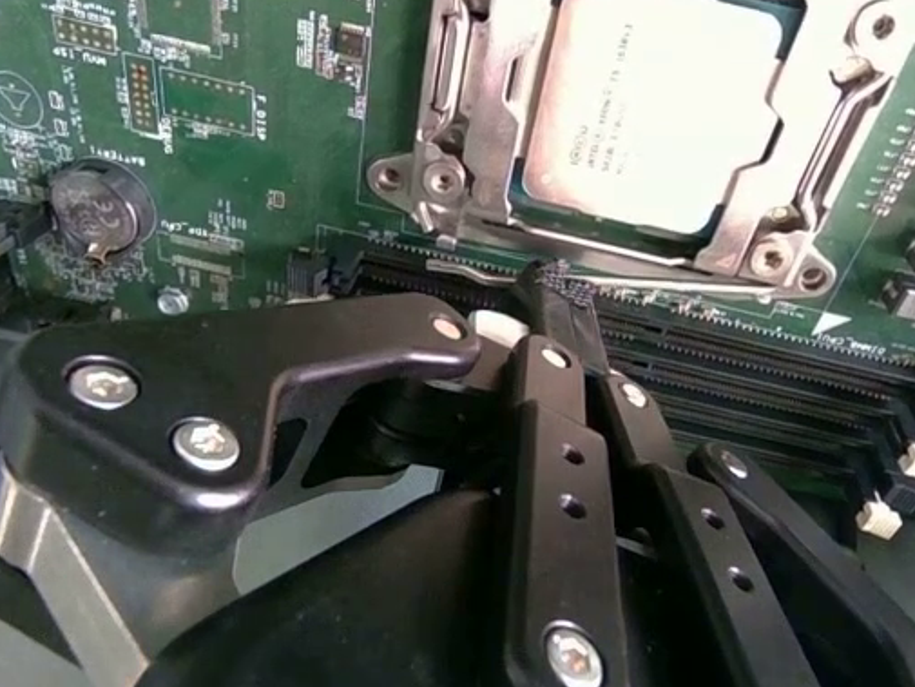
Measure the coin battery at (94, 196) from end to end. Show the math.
Physical size ≈ 2.2 cm
Edges: (77, 162), (123, 252)
Size in the image = √((123 − 77)² + (252 − 162)²) = 101 px
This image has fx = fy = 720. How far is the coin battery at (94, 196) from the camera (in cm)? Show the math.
Depth = focal length × physical size ÷ size in the image = 720 × 2.2 ÷ 101 = 15.7 cm
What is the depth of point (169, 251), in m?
0.174
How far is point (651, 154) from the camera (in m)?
0.136
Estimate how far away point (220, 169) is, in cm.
15.9
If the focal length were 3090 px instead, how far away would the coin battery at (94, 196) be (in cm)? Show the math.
Depth = focal length × physical size ÷ size in the image = 3090 × 2.2 ÷ 101 = 67.3 cm
